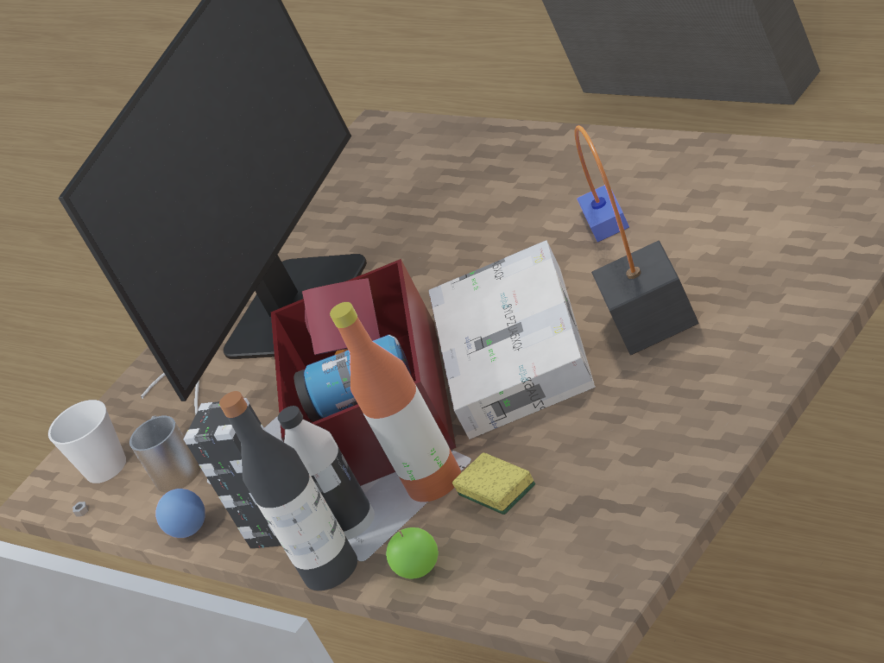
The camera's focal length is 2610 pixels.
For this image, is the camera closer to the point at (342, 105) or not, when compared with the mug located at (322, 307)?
No.
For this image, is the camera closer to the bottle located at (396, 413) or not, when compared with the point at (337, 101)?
Yes.
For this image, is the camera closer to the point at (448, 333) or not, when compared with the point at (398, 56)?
Yes.
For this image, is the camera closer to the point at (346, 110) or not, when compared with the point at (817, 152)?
No.
